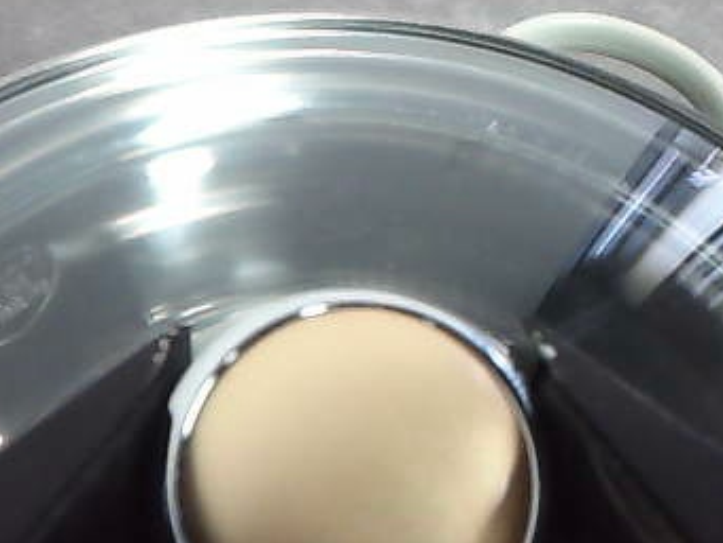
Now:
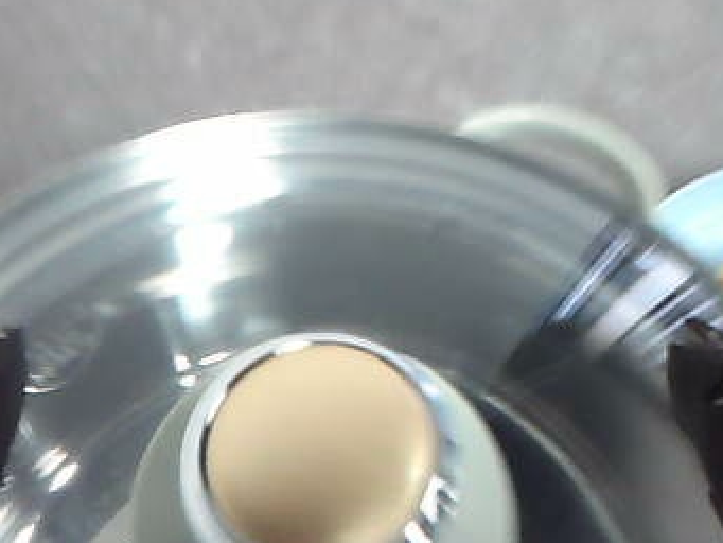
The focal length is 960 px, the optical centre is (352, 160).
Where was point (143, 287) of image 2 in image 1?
[107, 224]
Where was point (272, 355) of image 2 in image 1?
[285, 320]
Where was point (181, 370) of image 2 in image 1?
[156, 323]
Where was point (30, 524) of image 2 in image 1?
out of view
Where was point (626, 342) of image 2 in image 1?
[706, 296]
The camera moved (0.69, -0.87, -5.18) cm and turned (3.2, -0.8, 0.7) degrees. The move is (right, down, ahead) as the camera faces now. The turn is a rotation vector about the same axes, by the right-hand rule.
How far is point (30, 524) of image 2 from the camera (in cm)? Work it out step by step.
Same point in image 1: out of view, so can't triangulate
Depth by eye: about 26.1 cm
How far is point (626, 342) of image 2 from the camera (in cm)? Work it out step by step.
Same point in image 1: (706, 296)
Lens distortion: small
Corrected for the turn = (706, 296) rotated by (-3.2, 0.8, -0.7) degrees = (727, 348)
Disparity in x = 727 - 626 = 101 px
Pixels from centre = 727 - 352 = 375 px
Depth = (focal length * move right - pixels from centre * move ahead) / disparity = (960 * 0.69 - 375 * (-5.18)) / 101 = (662.4 - (-1942.5)) / 101 = 2604.9 / 101 = 25.8 cm
